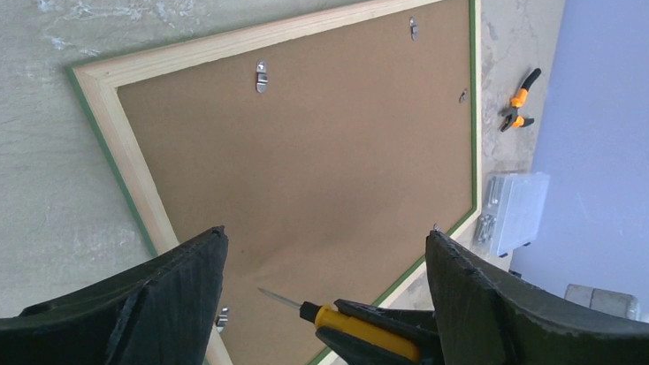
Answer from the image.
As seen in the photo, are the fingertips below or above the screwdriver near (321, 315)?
above
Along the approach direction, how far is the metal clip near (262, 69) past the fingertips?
161 mm
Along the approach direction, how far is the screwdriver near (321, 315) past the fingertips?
17 mm
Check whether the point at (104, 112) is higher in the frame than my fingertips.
yes
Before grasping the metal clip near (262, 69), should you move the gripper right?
no
